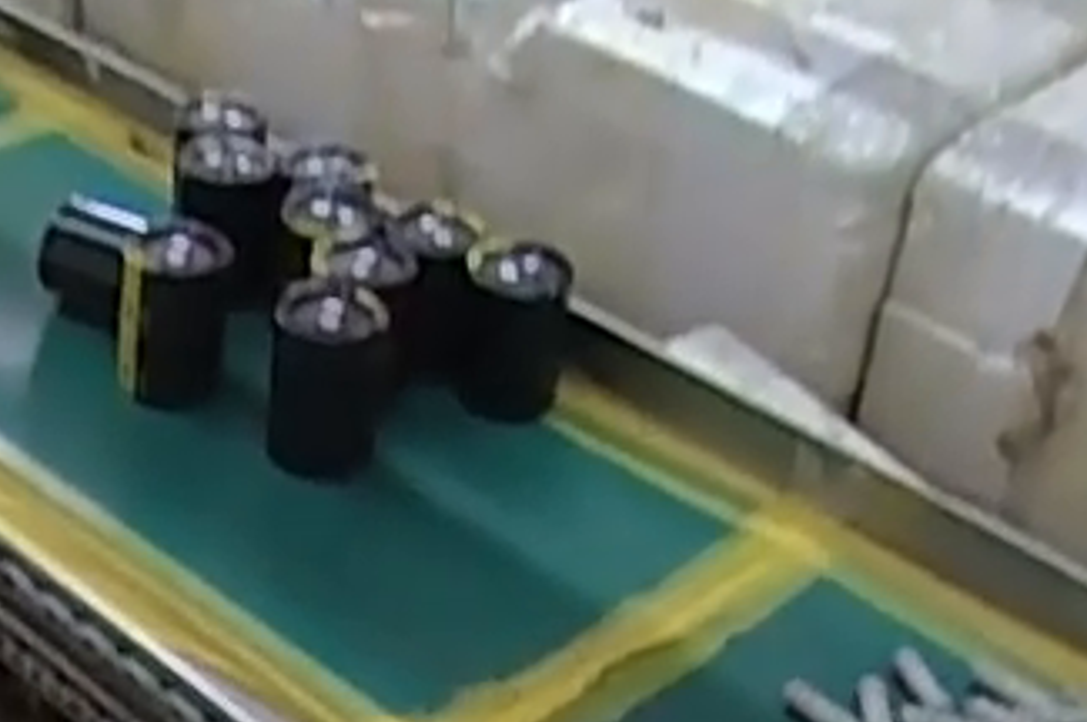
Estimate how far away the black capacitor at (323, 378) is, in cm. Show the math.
Edge pixels: (336, 277), (323, 480)
True size: about 6.5 cm
Size in pixels = sqrt((336 - 323)^2 + (480 - 277)^2) = 203 px
Focal length: about 1950 px
Distance from the camera = focal length * true size / size in pixels = 1950 * 6.5 / 203 = 62.4 cm
